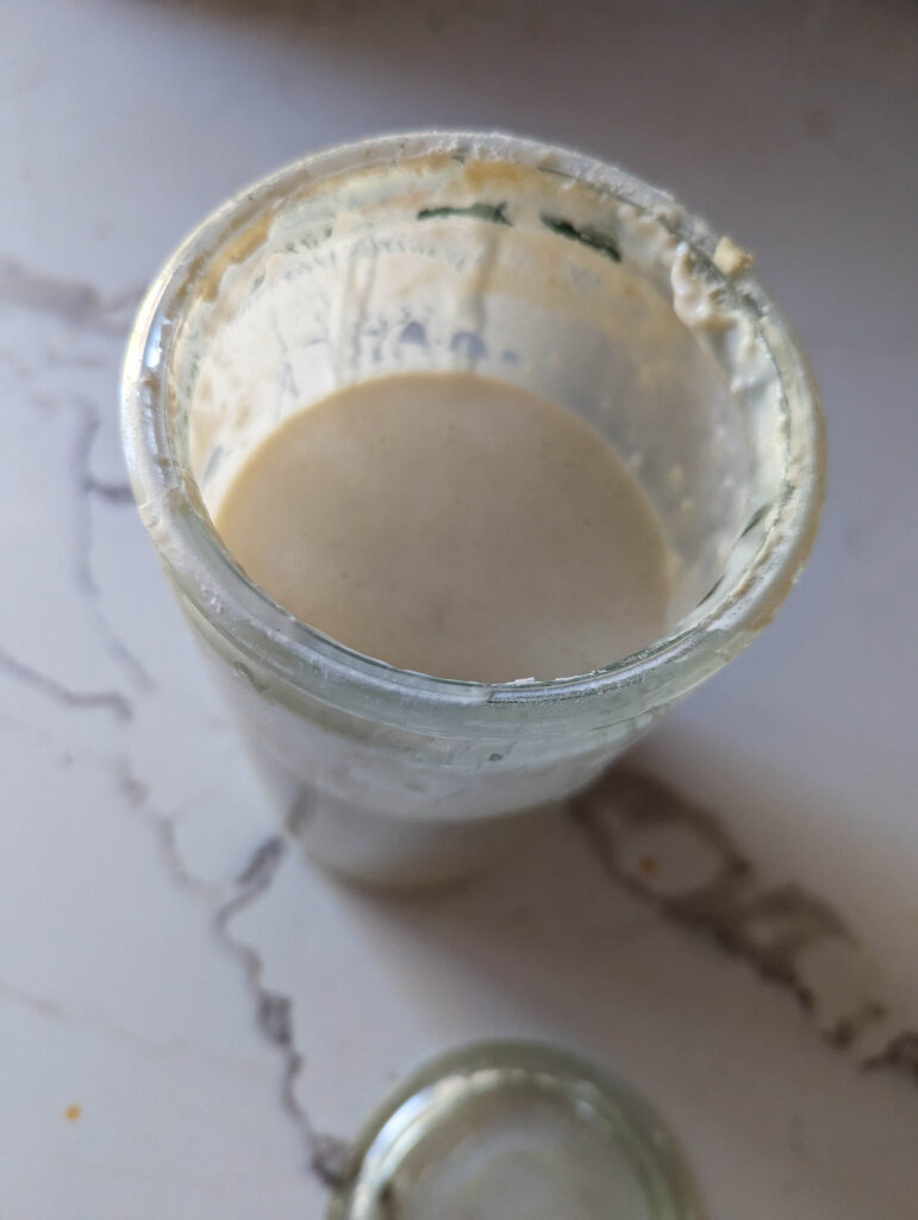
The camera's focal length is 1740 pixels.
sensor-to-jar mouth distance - 249 mm
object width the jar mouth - 104 mm
